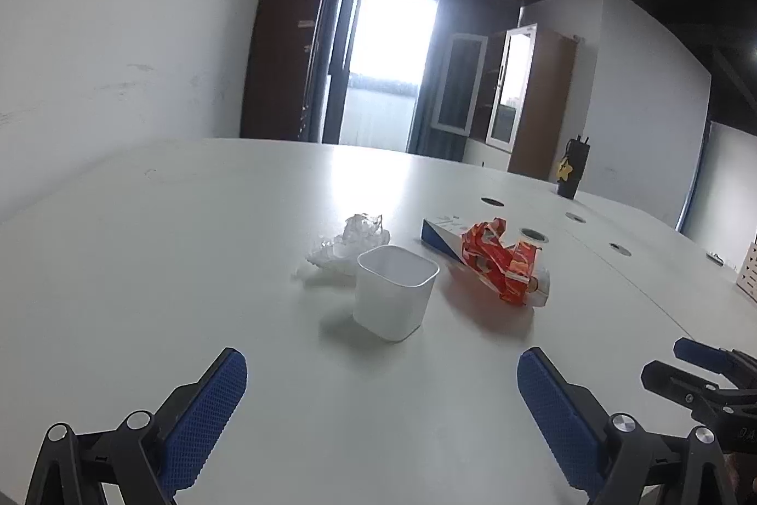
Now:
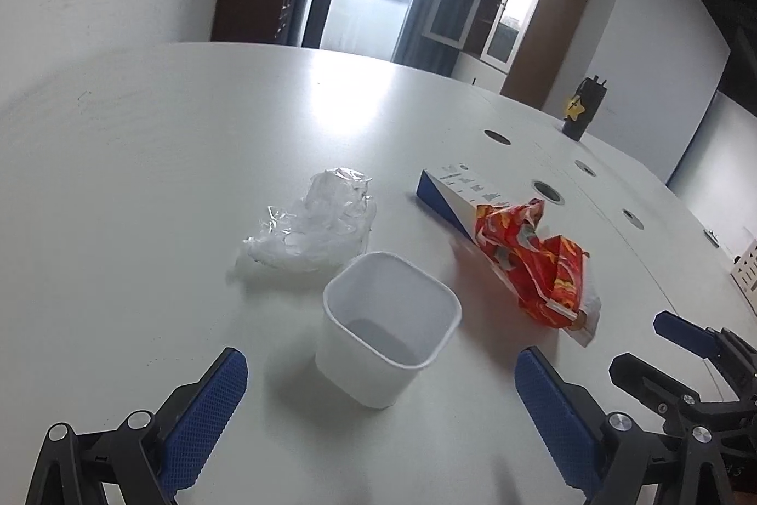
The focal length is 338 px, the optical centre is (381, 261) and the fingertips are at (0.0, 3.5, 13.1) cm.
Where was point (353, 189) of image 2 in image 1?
[373, 223]
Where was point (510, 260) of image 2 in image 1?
[487, 265]
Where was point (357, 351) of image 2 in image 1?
[379, 284]
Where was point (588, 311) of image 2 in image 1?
[539, 278]
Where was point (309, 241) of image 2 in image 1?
[347, 252]
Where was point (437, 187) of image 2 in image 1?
[434, 229]
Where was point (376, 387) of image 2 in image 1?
[392, 315]
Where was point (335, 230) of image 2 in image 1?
[363, 246]
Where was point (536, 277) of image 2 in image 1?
[498, 263]
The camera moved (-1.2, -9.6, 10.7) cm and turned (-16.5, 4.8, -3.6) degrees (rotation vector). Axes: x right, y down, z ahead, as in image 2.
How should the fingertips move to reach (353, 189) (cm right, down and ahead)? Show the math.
Match in image 1: (373, 223)
Lens distortion: small
With the camera's turn undone = (373, 223) rotated by (16.5, -4.8, 3.6) degrees = (348, 116)
Parallax in y = 116 − 189 = -73 px
Pixels from centre = 116 − 261 = -145 px
Depth = (focal length × move down − pixels from centre × move ahead) ÷ parallax = (338 × (-9.6) − (-145) × 10.7) ÷ (-73) = (-3244.8 − (-1551.5)) ÷ (-73) = -1693.3 ÷ (-73) = 23.2 cm
Right of the camera = (x − centre x) × depth ÷ focal length = (353 − 381) × 23.2 ÷ 338 = -1.9 cm
Down from the camera = (y − centre y) × depth ÷ focal length = (189 − 261) × 23.2 ÷ 338 = -4.9 cm
Offset = (right, down, depth) − fingertips = (-1.9, -4.9, 23.2) − (0.0, 3.5, 13.1) = (-1.9, -8.4, 10.1) cm
Between the fingers? no
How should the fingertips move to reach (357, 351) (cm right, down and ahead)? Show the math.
Match in image 1: (379, 284)
Lens distortion: small
With the camera's turn undone = (379, 284) rotated by (16.5, -4.8, 3.6) degrees = (352, 184)
Parallax in y = 184 − 351 = -167 px
Pixels from centre = 184 − 261 = -77 px
Depth = (focal length × move down − pixels from centre × move ahead) ÷ parallax = (338 × (-9.6) − (-77) × 10.7) ÷ (-167) = (-3244.8 − (-823.9)) ÷ (-167) = -2420.9 ÷ (-167) = 14.5 cm
Right of the camera ≈ -1.1 cm
Down from the camera ≈ 4.0 cm
Offset = (right, down, depth) − fingertips = (-1.1, 4.0, 14.5) − (0.0, 3.5, 13.1) = (-1.1, 0.5, 1.4) cm
Between the fingers? maybe
